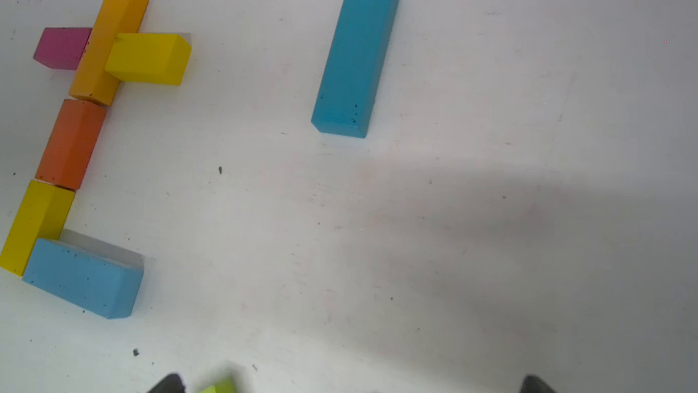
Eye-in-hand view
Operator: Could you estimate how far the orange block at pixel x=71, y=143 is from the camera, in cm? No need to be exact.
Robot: The camera is 25 centimetres from the orange block at pixel x=71, y=143.
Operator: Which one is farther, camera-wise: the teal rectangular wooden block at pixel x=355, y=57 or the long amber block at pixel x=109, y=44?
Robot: The long amber block is the farther one.
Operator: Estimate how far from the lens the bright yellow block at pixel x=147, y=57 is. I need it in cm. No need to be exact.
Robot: Roughly 24 centimetres from the viewpoint.
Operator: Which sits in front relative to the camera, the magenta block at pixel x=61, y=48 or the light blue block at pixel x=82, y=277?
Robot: The light blue block, I think.
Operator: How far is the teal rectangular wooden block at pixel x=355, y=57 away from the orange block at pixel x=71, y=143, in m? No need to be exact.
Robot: 0.21 metres
